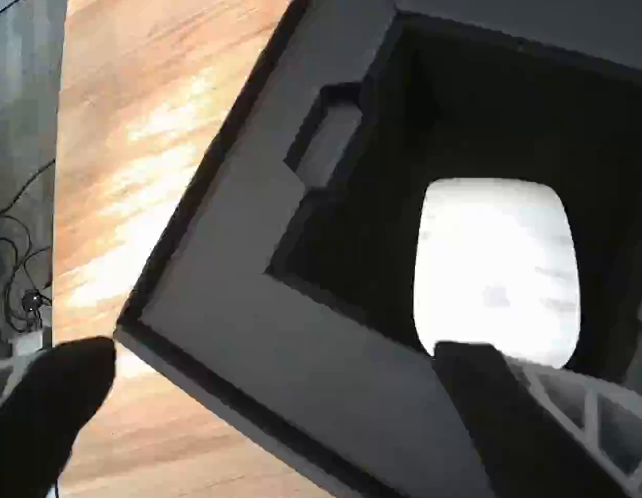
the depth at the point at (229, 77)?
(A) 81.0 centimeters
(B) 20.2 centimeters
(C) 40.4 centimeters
(C)
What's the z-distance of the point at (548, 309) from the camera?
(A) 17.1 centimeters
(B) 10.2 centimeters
(A)
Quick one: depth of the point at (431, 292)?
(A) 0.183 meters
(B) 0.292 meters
(A)
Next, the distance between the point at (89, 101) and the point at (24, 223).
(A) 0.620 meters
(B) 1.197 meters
(B)
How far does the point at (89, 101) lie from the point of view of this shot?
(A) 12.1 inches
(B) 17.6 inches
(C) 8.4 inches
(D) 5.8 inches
(B)
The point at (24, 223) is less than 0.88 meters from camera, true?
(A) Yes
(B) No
(B)
